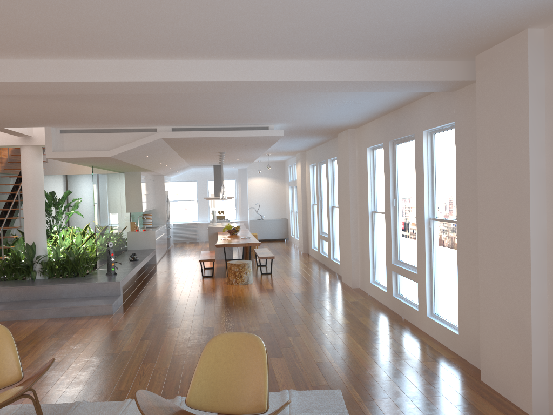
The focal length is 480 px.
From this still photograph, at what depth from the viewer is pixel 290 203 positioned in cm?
1583

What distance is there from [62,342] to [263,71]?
13.1 ft

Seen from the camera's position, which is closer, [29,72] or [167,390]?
[29,72]

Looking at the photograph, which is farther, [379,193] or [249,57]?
[379,193]

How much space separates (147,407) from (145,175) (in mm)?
10111

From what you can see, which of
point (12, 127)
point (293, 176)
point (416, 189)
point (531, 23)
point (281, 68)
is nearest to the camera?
point (531, 23)

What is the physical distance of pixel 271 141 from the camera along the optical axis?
8019 mm

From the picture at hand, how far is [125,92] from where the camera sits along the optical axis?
14.1ft

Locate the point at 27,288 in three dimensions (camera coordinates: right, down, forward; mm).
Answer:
(-3792, 1231, 7303)

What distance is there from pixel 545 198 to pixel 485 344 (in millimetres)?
1401

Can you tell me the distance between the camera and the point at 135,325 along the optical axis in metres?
6.27

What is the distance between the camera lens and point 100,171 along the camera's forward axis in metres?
9.30

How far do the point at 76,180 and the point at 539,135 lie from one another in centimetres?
1112

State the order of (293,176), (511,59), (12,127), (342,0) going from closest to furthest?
(342,0), (511,59), (12,127), (293,176)

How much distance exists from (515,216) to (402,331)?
250 centimetres

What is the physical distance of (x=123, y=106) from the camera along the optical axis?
5407 millimetres

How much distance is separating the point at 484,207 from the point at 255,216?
12.8 meters

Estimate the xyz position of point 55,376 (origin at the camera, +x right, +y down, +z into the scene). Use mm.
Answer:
(-2108, 1612, 4575)

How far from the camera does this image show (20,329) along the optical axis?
6.24 metres

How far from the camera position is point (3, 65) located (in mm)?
3753

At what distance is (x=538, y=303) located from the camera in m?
3.46

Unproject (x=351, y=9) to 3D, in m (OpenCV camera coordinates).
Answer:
(0.46, -1.21, 2.94)

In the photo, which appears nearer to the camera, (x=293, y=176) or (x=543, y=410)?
(x=543, y=410)
